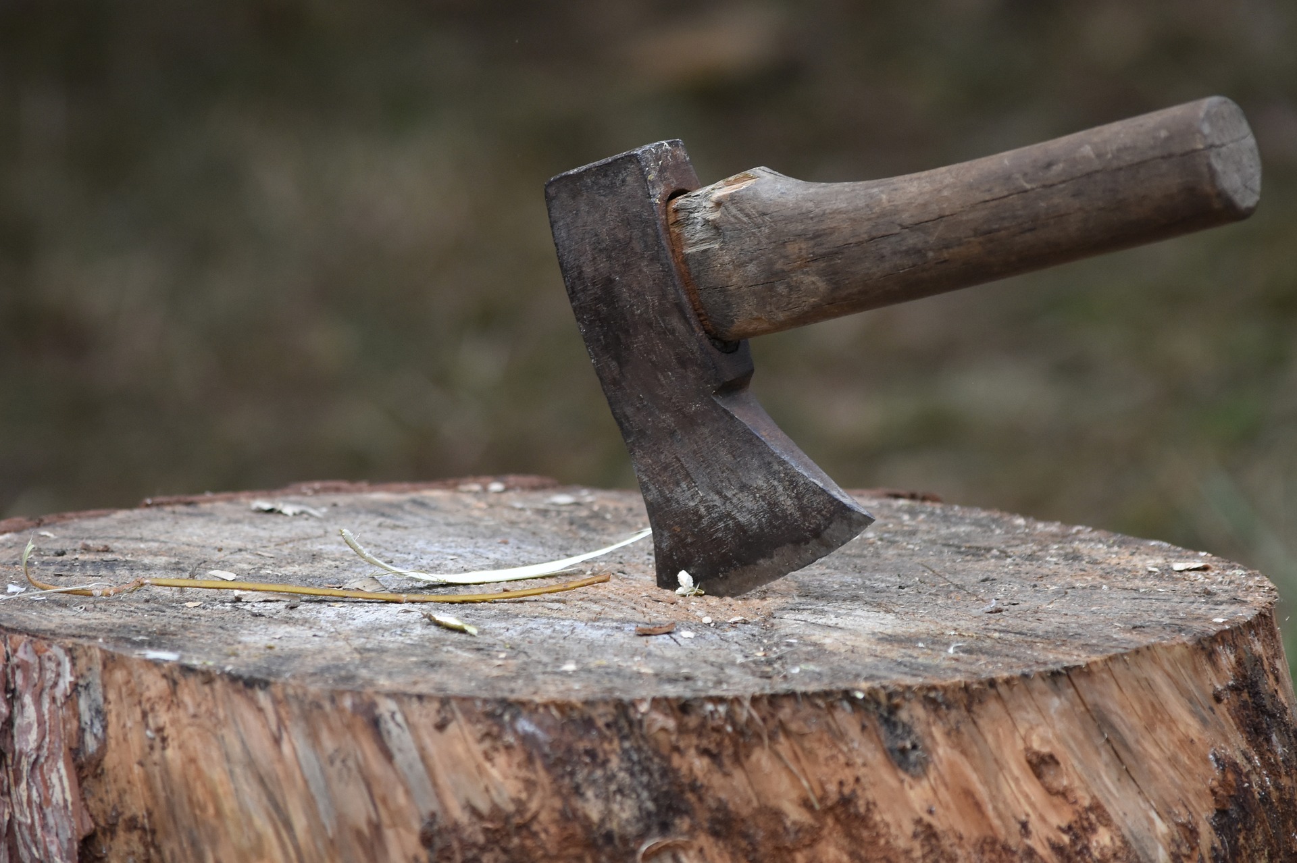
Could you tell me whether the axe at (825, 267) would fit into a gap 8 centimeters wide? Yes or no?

No

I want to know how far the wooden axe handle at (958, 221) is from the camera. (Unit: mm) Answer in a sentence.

The depth of the wooden axe handle at (958, 221) is 571 millimeters.

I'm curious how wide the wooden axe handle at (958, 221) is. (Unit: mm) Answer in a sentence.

Measured across, the wooden axe handle at (958, 221) comes to 37 millimeters.

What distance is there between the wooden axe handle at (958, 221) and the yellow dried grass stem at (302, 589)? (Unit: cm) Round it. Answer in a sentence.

The yellow dried grass stem at (302, 589) lies at a distance from the wooden axe handle at (958, 221) of about 26 centimeters.

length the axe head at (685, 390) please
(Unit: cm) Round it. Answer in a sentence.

The estimated length of the axe head at (685, 390) is 16 centimeters.

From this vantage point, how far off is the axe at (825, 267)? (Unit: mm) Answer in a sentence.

The estimated depth of the axe at (825, 267) from the camera is 600 millimeters.

